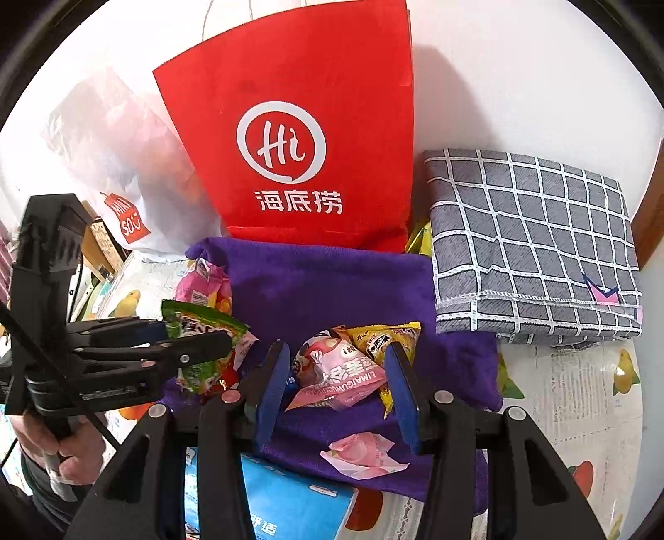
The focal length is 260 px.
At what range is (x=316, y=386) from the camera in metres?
0.177

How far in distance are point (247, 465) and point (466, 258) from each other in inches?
9.44

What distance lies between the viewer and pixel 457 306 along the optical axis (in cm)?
19.5

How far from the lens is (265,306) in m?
0.278

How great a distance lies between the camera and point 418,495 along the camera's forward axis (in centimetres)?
13.7

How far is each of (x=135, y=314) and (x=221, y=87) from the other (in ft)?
1.091

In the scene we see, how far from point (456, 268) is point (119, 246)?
2.877 feet

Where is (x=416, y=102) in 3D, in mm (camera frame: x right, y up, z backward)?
(94, 213, -238)

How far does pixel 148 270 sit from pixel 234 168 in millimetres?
276

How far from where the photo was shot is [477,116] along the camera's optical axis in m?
0.227

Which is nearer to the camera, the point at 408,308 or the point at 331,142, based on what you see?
the point at 331,142

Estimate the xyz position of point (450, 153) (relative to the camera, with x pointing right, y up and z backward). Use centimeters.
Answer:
(14.0, 16.1, -26.8)

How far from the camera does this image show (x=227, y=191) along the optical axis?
25.2 cm

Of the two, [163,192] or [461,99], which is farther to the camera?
[163,192]

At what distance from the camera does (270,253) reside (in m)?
0.293

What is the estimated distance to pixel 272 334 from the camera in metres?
0.256

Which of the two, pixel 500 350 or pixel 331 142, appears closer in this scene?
pixel 331 142

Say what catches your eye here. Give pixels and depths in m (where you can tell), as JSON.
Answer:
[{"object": "red paper bag", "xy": [306, 125], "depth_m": 0.173}, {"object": "grey checked cloth", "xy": [531, 245], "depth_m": 0.211}, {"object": "purple towel", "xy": [332, 283], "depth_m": 0.283}, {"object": "small pink wrapper", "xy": [361, 455], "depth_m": 0.136}, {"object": "pink-and-yellow snack packet", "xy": [344, 369], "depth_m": 0.172}, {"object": "white plastic bag", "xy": [120, 166]}]
